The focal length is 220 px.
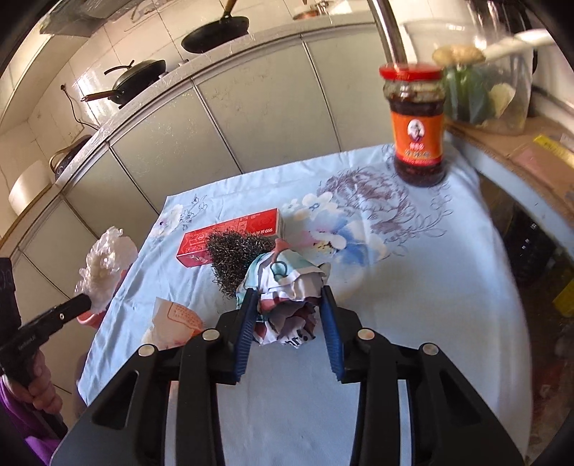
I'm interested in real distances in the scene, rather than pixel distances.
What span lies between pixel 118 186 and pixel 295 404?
3.084 ft

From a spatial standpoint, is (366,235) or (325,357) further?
(366,235)

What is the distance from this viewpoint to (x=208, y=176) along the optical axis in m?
0.777

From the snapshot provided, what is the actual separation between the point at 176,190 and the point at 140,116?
0.332 meters

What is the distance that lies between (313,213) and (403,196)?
0.107 meters

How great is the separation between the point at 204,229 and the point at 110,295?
145 mm

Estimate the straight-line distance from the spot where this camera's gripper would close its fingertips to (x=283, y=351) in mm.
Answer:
61

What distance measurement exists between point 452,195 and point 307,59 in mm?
688

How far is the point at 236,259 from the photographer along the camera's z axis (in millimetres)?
193

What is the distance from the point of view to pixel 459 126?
210 mm

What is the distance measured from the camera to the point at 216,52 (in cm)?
49.0

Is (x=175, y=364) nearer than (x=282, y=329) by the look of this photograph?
Yes

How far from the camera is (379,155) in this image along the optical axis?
0.269 meters

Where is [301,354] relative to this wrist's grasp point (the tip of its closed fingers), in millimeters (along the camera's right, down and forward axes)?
(9, 53, 22)

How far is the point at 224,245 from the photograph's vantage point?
0.199 m

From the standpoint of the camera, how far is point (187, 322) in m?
0.165

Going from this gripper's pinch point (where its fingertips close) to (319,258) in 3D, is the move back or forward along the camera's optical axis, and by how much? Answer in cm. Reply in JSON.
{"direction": "forward", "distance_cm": 8.0}

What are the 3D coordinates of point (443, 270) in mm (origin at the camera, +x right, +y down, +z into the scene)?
(131, 29, 150)

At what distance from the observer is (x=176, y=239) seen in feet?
1.071

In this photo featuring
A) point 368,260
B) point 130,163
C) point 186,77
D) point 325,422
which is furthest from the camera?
point 130,163

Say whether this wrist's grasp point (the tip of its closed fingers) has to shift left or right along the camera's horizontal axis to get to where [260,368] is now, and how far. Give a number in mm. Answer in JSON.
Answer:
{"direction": "left", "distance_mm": 23}

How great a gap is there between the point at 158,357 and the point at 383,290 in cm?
16.0

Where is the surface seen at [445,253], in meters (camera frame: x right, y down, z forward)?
(0.139, 0.015, 0.159)

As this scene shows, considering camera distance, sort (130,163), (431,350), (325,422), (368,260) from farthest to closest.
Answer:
(130,163), (368,260), (325,422), (431,350)

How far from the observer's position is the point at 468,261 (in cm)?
14.2

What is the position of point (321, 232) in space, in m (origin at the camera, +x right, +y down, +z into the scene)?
(0.035, -0.004, 0.232)

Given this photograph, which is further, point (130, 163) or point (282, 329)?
point (130, 163)
